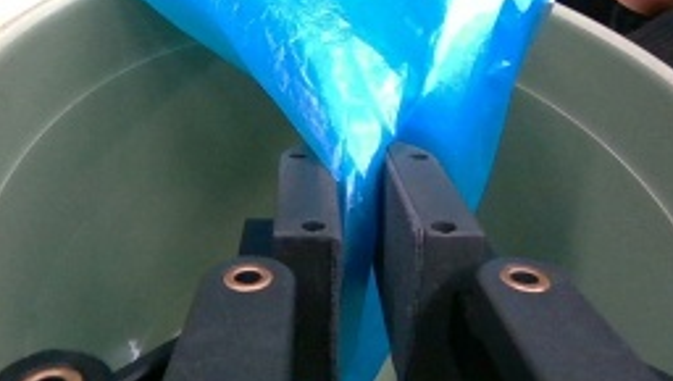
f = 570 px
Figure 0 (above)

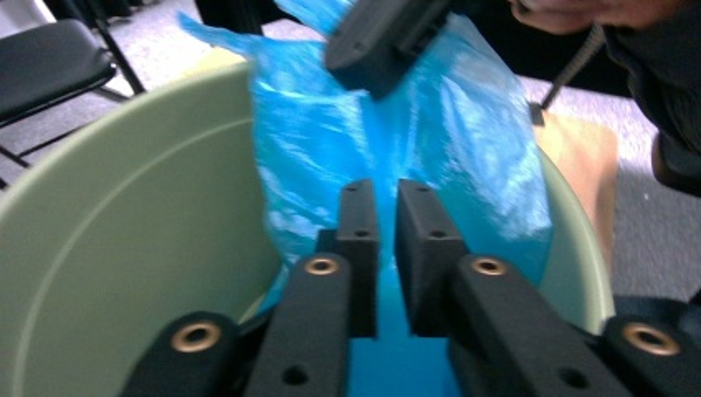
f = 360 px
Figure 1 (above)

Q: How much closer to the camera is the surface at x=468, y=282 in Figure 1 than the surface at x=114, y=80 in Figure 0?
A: 120 millimeters.
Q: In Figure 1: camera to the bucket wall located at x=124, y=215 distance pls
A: 180 millimeters.
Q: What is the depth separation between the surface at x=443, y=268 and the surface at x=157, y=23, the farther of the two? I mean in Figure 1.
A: 1888 millimeters.
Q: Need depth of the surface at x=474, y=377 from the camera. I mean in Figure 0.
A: 72 millimeters.
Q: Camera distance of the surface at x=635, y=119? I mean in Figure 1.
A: 1257 millimeters.
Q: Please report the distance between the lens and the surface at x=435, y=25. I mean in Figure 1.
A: 146 millimeters.
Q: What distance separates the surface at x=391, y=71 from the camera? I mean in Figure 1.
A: 148 millimeters.
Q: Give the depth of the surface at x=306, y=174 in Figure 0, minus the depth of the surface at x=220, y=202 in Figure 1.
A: -122 millimeters.
